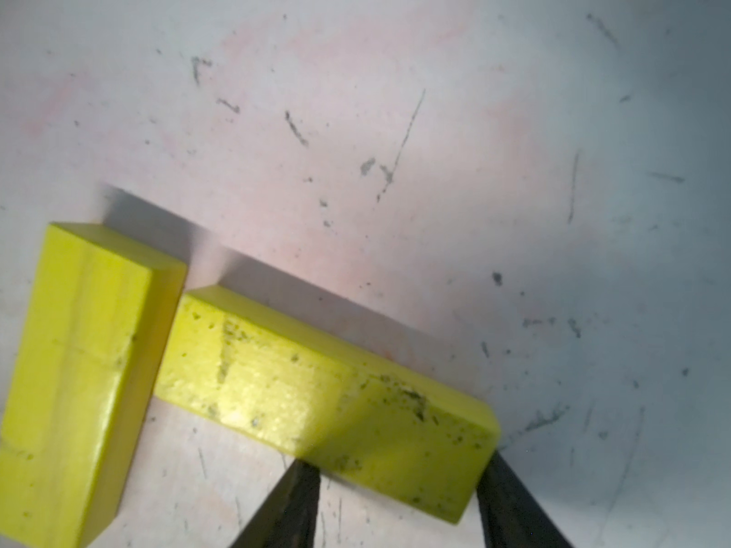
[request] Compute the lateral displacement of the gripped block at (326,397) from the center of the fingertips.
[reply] 1.6 centimeters to the left.
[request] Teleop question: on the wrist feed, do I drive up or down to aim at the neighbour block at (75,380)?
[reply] Up.
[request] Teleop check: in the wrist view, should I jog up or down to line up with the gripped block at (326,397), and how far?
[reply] 2.9 centimeters up.
